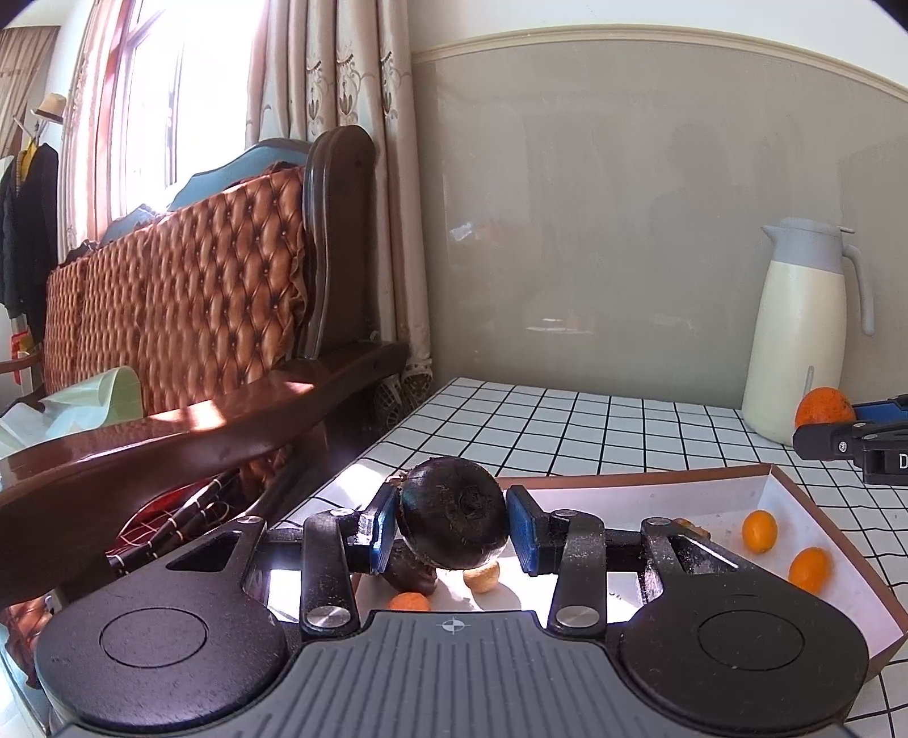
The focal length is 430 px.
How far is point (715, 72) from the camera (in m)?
0.383
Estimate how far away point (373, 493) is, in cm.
37.0
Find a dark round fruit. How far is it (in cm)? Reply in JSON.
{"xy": [452, 514], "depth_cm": 13.0}
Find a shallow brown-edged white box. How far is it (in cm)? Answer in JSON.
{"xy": [717, 500], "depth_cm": 29.9}
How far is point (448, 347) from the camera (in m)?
0.693
